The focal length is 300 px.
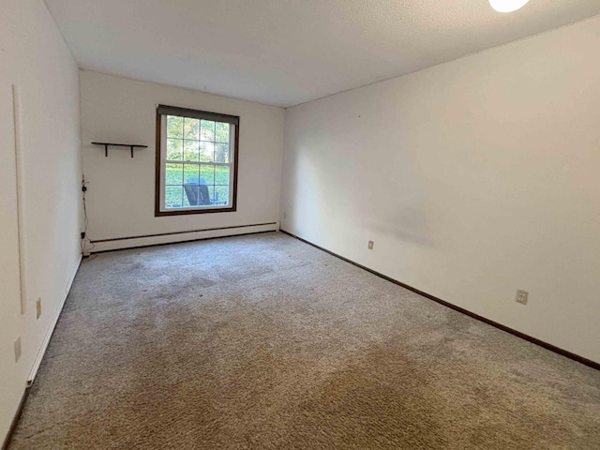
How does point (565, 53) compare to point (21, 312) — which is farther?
point (565, 53)

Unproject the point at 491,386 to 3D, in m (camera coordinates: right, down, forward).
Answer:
(1.22, 1.03, 1.93)

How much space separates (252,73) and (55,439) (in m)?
3.59

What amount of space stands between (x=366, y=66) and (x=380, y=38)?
25.7 inches

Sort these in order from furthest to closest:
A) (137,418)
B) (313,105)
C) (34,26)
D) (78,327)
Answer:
(313,105)
(78,327)
(34,26)
(137,418)

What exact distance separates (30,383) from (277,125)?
481 cm

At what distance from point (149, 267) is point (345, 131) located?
3.09 m

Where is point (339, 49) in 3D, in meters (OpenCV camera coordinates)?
(0.36, -1.60, 2.78)

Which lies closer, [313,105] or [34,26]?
[34,26]

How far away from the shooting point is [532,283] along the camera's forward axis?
2490 millimetres

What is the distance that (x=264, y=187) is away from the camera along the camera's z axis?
18.4 feet

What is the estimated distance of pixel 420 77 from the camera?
10.6 feet

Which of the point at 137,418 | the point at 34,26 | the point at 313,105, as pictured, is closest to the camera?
the point at 137,418

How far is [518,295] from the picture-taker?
2.57 meters

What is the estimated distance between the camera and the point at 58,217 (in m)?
2.55

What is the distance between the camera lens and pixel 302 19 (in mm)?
2279

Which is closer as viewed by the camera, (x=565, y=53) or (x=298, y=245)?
(x=565, y=53)

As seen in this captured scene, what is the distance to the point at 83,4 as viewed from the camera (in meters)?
2.22

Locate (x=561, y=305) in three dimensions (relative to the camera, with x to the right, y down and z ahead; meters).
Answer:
(2.01, 0.62, 2.34)

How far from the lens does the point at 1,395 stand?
130 cm

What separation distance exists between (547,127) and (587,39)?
23.4 inches

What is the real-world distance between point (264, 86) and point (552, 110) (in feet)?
10.5

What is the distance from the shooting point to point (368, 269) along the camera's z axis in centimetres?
398
